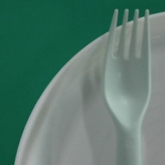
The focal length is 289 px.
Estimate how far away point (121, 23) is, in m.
0.165
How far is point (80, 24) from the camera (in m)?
0.167
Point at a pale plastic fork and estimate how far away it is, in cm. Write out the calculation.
Pixel: (126, 88)
Edges: (106, 104), (147, 104)
Apparent size = 147 - 106 = 41 px
Actual size ≈ 2.2 cm
Distance = focal length · actual size / apparent size = 289 · 2.2 / 41 = 15.5 cm
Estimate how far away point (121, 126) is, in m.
0.153
